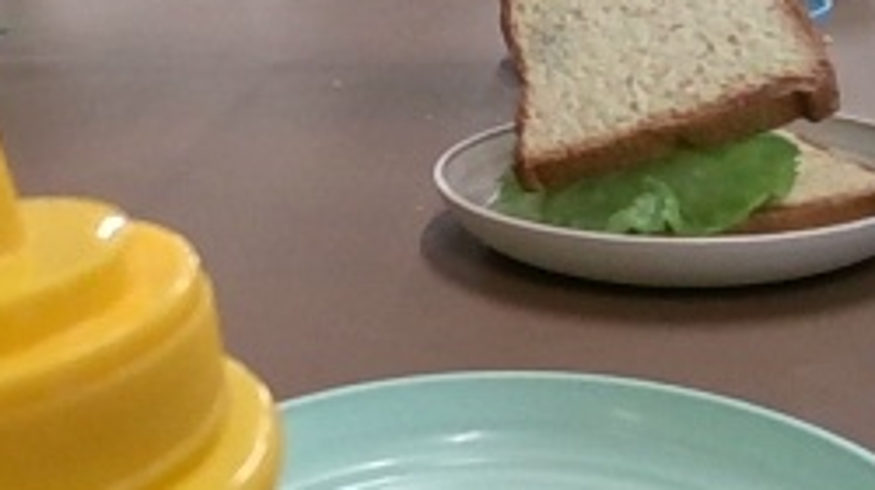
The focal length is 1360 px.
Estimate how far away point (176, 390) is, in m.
0.09
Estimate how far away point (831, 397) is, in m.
0.40
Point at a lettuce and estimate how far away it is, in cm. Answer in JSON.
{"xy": [701, 190], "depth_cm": 49.1}
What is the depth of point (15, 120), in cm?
83.6
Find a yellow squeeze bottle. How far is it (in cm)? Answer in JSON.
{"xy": [15, 453], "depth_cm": 8.9}
